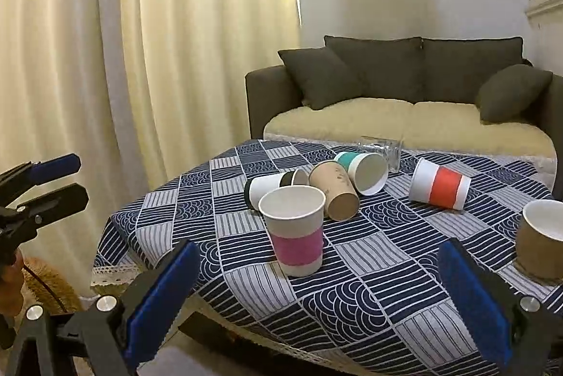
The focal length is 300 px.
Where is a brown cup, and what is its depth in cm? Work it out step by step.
Pixel: (329, 177)
Opposite edges: (319, 163), (350, 218)
Span in pixels = sqrt((350 - 319)**2 + (218 - 163)**2) = 63 px
True span ~ 10.1 cm
Distance = focal length * true span / span in pixels = 300 * 10.1 / 63 = 48.1 cm
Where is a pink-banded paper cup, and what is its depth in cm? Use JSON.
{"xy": [294, 222], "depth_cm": 29.1}
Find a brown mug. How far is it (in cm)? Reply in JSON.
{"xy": [554, 229], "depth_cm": 26.9}
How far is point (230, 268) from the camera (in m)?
0.34
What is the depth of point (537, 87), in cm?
81.7
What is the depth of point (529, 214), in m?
0.29
